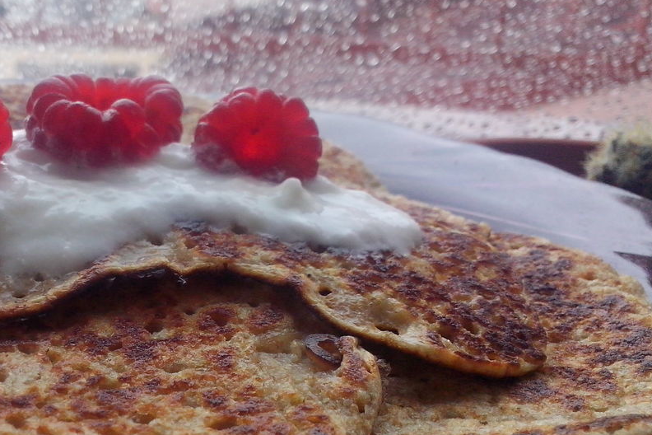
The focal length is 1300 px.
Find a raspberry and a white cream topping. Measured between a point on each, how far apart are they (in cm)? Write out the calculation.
Raspberry: pixel (104, 119), depth ≈ 17.0 cm
White cream topping: pixel (54, 212), depth ≈ 15.8 cm
Difference across the image ≈ 1.4 cm
Depth difference = 17.0 − 15.8 = 1.2 cm
Straight-line distance = √(difference across the image² + depth difference²) = √(1.4² + 1.2²) = 1.8 cm
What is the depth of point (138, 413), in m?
0.14
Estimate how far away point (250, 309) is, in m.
0.15
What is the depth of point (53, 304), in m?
0.15
